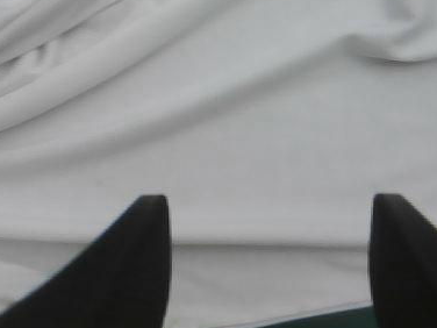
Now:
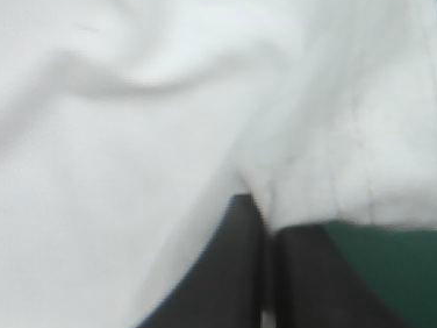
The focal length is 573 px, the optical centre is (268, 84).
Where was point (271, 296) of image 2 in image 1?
on the gripper
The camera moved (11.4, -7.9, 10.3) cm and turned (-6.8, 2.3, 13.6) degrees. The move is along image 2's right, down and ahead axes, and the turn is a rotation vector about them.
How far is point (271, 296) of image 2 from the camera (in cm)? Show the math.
In image 1: it moves with the camera, so can't triangulate
Depth by eye ≈ 11.4 cm
